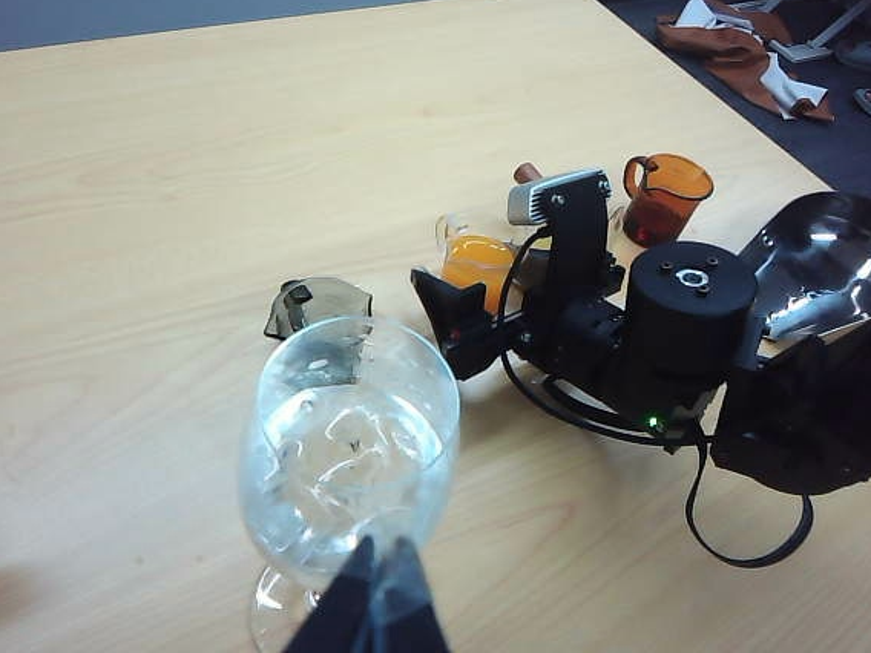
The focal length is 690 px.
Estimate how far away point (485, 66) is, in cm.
75.5
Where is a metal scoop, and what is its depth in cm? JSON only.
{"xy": [836, 258], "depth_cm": 59.7}
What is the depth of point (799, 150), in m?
2.32
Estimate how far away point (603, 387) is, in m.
0.41
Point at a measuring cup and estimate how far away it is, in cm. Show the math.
Location: (675, 184)
Edge pixels: (631, 200), (703, 200)
Size in pixels = 703 - 631 = 72 px
True size ≈ 5.7 cm
Distance = focal length · true size / size in pixels = 690 · 5.7 / 72 = 54.6 cm
